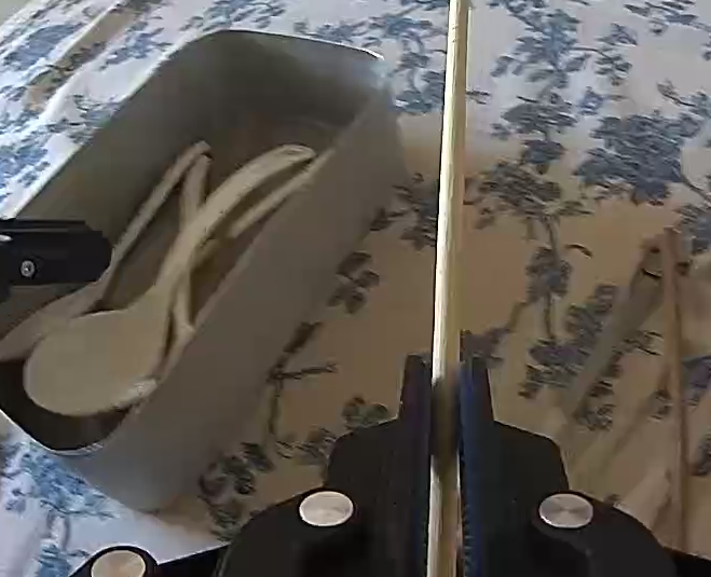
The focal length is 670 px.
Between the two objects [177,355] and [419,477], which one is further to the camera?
[177,355]

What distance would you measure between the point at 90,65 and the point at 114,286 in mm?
226

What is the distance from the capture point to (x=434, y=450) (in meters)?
0.105

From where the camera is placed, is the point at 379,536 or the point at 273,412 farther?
the point at 273,412

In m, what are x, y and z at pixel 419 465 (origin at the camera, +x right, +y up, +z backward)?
(0.009, -0.025, -0.093)

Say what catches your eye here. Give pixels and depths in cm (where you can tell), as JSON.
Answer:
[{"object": "bin", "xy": [218, 352], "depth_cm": 22.2}, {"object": "wooden chopstick", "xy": [454, 159]}]

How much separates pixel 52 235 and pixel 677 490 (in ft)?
0.735

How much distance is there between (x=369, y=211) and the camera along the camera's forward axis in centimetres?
28.5

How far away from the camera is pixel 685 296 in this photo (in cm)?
23.6

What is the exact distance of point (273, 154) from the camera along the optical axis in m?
0.305

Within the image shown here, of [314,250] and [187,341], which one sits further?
[314,250]

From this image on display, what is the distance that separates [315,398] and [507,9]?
0.268 m

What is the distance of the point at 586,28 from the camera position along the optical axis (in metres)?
0.347

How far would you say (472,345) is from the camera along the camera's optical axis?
0.245 meters

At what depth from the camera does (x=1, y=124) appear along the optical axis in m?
0.421

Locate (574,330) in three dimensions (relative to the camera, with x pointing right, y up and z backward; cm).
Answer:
(8.2, -1.7, -24.0)

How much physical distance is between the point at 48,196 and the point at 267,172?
0.102 meters

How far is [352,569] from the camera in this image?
0.254ft
